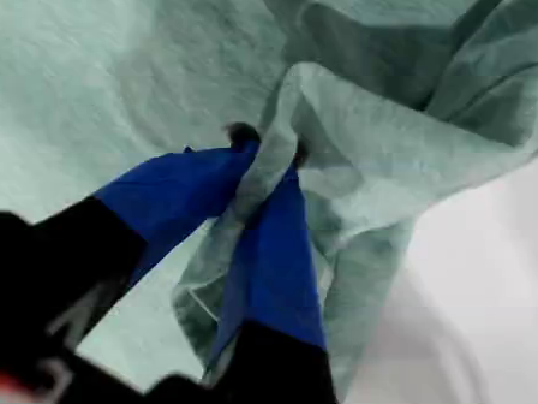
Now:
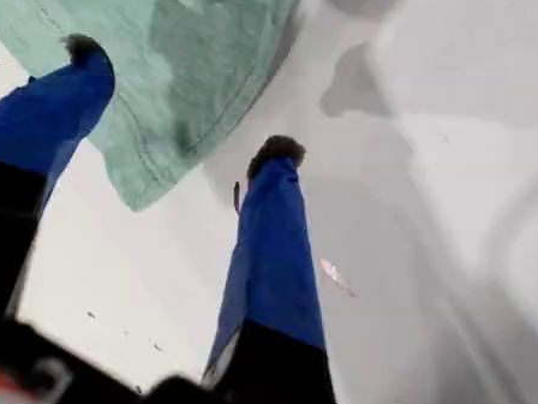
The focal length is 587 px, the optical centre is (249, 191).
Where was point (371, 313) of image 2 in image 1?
out of view
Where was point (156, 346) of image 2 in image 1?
out of view
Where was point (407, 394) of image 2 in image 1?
out of view
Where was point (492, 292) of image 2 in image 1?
out of view
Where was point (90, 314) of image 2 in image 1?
out of view
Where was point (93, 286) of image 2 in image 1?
out of view
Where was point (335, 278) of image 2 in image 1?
out of view
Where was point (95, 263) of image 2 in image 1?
out of view
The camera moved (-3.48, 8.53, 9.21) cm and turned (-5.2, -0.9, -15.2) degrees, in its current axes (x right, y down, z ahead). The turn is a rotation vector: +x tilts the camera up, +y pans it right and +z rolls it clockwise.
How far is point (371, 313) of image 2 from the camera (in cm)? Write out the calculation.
Same point in image 1: out of view, so can't triangulate
Depth ≈ 18.3 cm
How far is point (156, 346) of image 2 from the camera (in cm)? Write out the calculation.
Same point in image 1: out of view, so can't triangulate
Depth ≈ 23.7 cm
